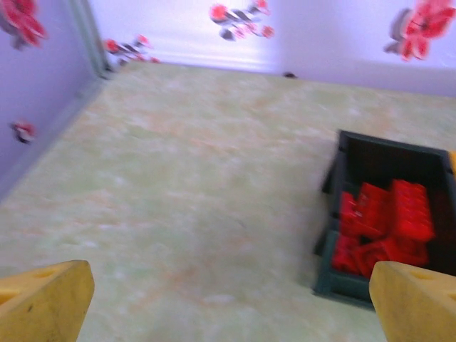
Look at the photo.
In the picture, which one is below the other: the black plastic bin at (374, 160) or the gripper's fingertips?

the gripper's fingertips

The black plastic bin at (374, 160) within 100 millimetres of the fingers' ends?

no

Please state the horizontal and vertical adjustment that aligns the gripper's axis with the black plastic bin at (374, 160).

right 166 millimetres / down 77 millimetres

